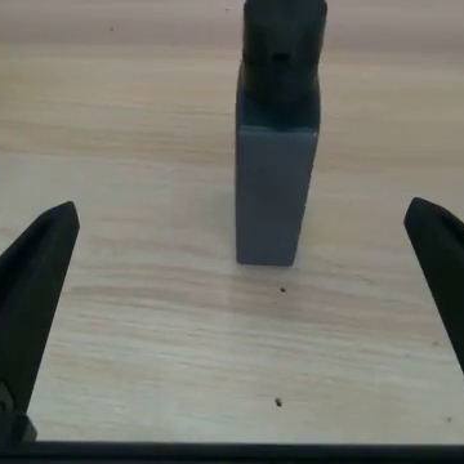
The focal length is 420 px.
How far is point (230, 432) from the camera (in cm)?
19.8
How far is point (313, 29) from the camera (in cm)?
13.1
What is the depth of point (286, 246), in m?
0.222
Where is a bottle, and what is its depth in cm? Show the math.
Pixel: (279, 142)
Opposite edges: (236, 129), (317, 134)
Size in pixels = sqrt((317 - 236)^2 + (134 - 129)^2) = 81 px
Actual size: about 2.9 cm
Depth = focal length * actual size / size in pixels = 420 * 2.9 / 81 = 15.0 cm
